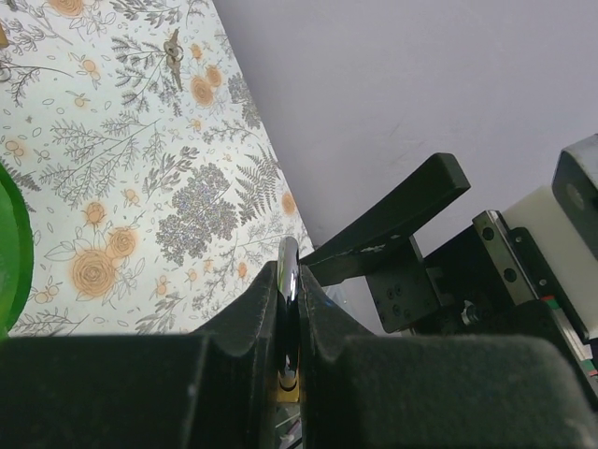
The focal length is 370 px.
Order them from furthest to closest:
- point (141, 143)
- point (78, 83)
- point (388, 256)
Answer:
point (141, 143) > point (78, 83) > point (388, 256)

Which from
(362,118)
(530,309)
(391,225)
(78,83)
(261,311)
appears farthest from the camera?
(362,118)

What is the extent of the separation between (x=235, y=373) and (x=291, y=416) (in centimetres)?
59.6

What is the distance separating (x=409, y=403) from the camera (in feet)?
0.099

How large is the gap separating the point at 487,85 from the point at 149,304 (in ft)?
1.676

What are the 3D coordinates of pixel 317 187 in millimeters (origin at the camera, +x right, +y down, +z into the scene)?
(47, -74, 679)

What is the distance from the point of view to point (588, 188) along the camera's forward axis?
12.2cm

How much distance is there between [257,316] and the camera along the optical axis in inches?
3.58

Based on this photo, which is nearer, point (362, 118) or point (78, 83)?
point (78, 83)

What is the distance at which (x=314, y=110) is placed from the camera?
60.5cm

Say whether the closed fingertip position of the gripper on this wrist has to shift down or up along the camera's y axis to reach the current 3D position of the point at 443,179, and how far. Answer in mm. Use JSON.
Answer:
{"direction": "up", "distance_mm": 40}

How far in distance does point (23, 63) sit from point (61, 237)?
0.150 m

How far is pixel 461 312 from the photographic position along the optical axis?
185 millimetres

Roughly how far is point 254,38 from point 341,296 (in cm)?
51.9

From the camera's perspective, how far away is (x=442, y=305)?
184 millimetres

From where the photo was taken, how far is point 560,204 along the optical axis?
14.8 centimetres

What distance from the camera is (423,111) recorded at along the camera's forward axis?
545 millimetres

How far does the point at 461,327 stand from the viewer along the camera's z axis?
18.4cm

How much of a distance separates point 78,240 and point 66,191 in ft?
0.148

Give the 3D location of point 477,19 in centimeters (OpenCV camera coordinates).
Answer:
(23.8, -26.6, 46.2)

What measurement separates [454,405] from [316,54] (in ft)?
1.958

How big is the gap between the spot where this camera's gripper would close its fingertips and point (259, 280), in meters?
0.029

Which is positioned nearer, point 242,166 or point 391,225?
point 391,225

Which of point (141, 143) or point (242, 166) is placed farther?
point (242, 166)

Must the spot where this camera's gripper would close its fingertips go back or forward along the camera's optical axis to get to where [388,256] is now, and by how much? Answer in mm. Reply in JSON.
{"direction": "forward", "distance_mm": 61}

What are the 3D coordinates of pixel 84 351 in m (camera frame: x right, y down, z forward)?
(-0.019, 0.011, 0.033)

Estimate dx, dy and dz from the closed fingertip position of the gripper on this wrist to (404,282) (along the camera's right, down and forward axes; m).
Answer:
(0.065, 0.013, 0.057)
